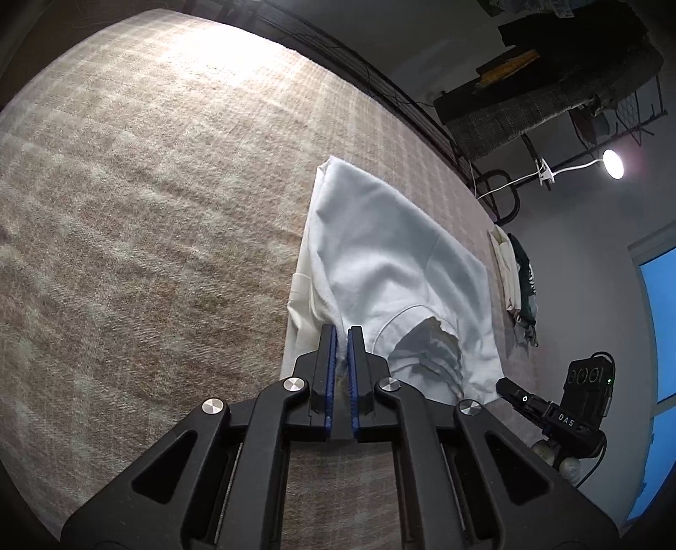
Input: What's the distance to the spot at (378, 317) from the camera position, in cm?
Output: 19.3 cm.
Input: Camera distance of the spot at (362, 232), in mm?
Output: 213 mm.
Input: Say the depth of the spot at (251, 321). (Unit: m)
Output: 0.146 m.
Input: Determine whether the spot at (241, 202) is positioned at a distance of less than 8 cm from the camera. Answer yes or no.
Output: No.
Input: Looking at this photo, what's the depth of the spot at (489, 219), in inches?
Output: 22.1 in.
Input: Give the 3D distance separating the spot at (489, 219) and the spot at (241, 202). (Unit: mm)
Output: 592 mm.
